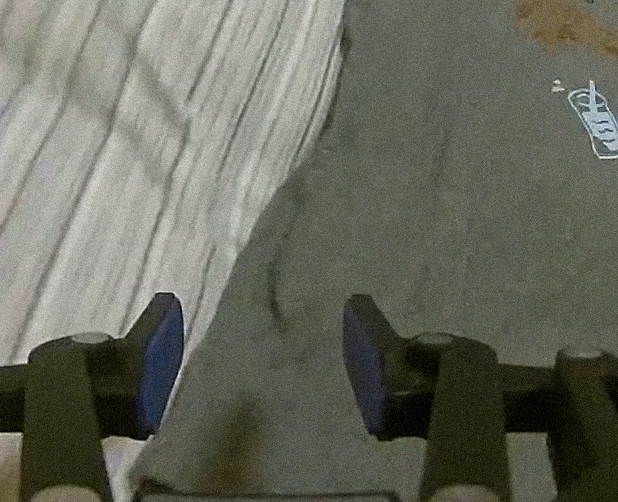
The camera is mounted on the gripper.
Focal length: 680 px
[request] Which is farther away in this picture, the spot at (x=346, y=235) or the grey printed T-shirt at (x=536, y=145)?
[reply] grey printed T-shirt at (x=536, y=145)
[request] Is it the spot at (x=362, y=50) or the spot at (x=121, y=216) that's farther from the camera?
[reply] spot at (x=362, y=50)
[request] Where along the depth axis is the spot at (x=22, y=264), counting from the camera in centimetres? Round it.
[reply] 21
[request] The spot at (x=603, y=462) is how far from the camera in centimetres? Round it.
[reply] 7
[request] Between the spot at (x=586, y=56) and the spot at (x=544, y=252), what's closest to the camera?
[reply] spot at (x=544, y=252)
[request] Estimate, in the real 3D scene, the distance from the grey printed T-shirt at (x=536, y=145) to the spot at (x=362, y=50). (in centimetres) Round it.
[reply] 9
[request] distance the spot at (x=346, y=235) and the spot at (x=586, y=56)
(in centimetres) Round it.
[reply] 19
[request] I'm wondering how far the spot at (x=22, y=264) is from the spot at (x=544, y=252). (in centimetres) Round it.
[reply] 20
